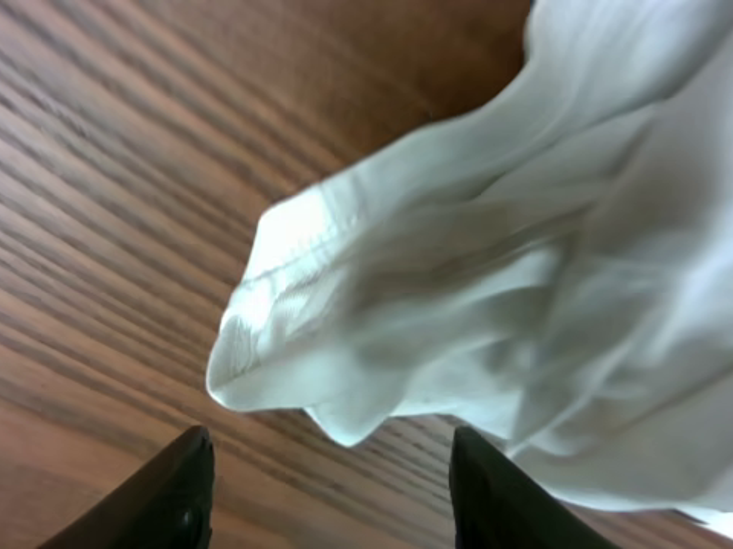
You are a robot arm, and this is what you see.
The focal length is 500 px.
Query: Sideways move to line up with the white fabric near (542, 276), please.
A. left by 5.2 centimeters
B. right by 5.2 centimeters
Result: B.
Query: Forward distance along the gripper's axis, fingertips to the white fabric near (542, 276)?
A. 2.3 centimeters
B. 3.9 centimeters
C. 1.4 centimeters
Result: B.
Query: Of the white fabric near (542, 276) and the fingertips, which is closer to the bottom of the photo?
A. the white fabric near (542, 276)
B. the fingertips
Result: B.
